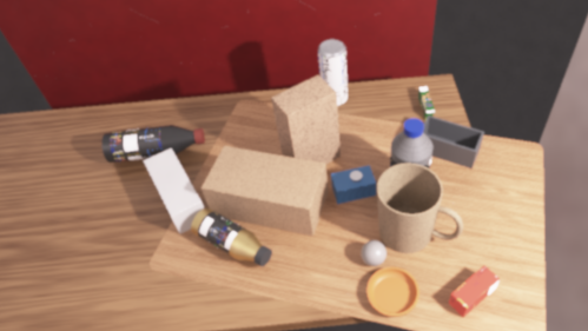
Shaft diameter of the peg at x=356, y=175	2.1 centimetres
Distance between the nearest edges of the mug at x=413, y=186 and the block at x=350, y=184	4.0 centimetres
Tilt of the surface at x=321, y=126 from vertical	0°
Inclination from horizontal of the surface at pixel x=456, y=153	90°
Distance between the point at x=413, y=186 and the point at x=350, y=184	10.9 centimetres
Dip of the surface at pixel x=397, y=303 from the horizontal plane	0°
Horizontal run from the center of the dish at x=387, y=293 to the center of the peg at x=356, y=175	20.5 centimetres
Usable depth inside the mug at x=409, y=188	10.9 centimetres
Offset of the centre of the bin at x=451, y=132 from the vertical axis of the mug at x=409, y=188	19.8 centimetres
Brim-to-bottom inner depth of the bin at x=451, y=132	4.4 centimetres
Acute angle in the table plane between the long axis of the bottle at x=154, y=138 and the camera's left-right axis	5°
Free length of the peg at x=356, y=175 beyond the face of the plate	0.7 centimetres
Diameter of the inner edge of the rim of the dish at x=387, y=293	7.1 centimetres
